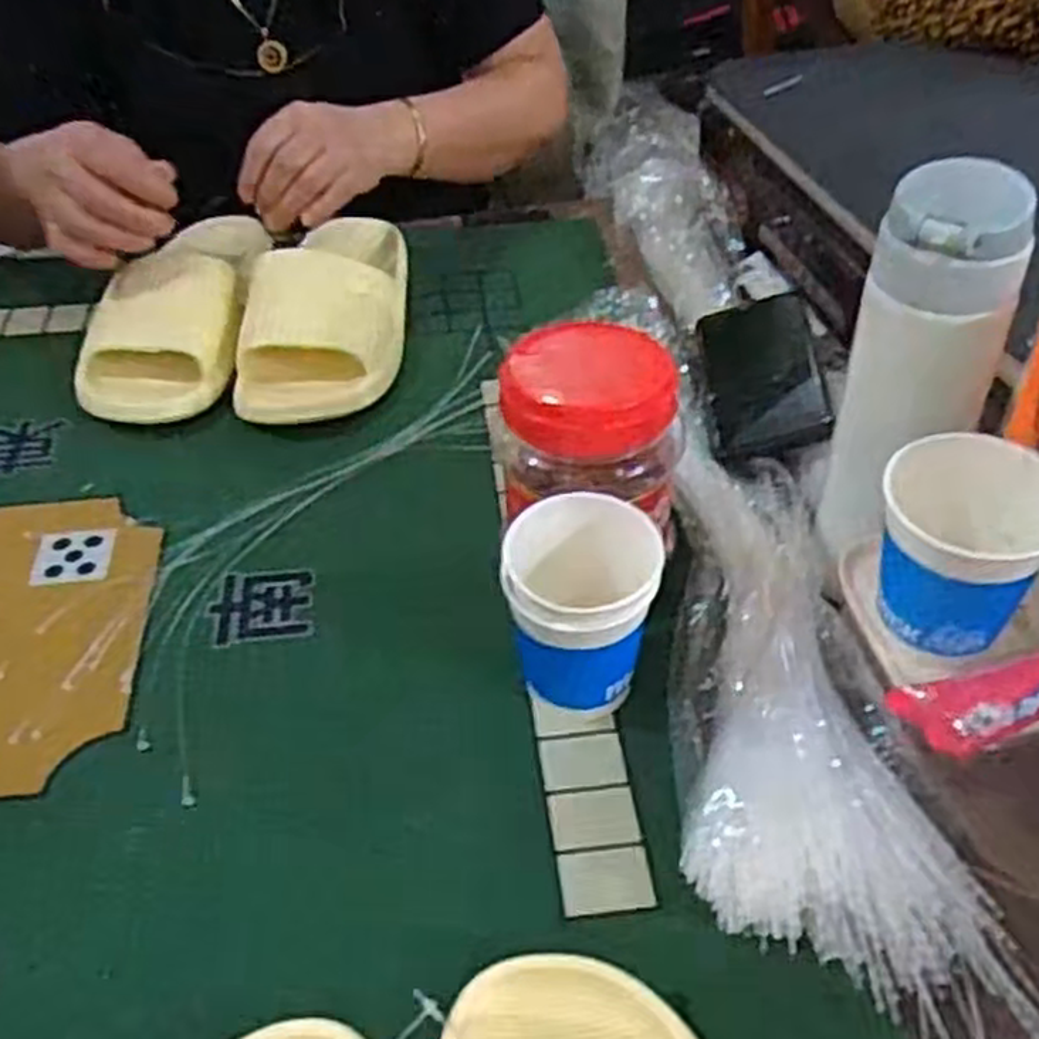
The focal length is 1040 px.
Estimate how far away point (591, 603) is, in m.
0.454
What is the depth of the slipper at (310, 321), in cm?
75.7
